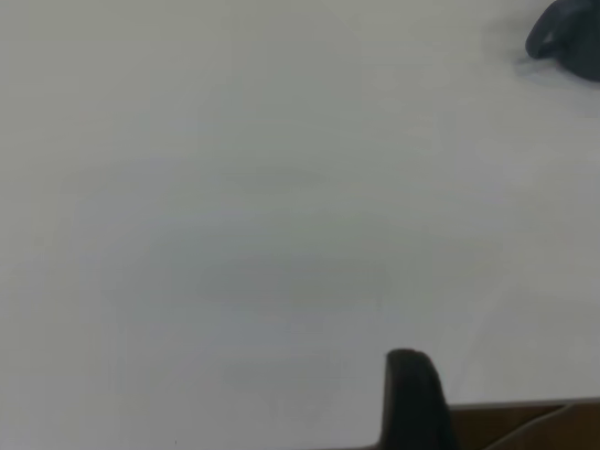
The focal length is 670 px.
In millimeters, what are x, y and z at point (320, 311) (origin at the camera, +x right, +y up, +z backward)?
(15, -62, -483)

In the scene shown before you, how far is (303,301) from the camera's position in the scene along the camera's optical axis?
19.15 inches

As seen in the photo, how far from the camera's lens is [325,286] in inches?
19.37

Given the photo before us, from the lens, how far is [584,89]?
574mm

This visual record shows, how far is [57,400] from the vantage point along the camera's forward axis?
0.453 metres

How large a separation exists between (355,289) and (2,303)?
0.827 feet

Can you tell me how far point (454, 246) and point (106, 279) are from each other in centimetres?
25.9

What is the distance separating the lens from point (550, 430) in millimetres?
1284

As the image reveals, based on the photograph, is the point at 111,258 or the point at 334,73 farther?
the point at 334,73

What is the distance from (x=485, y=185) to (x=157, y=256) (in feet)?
0.849

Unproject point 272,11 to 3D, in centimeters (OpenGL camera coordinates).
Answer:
(-2.4, 18.9, -60.7)

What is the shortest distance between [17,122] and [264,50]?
8.33 inches

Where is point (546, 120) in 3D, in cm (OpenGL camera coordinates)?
(20.2, 8.5, -56.0)

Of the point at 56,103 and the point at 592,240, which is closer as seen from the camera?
the point at 592,240

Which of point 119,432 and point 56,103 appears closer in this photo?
point 119,432

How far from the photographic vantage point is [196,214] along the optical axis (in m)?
0.516

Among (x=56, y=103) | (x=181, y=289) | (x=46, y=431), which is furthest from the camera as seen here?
(x=56, y=103)

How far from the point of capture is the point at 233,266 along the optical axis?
49.8 cm

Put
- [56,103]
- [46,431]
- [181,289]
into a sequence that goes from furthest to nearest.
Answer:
1. [56,103]
2. [181,289]
3. [46,431]

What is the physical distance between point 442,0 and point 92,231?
0.366 m

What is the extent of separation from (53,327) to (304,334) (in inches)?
6.96

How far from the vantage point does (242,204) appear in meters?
0.521

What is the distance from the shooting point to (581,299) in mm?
491
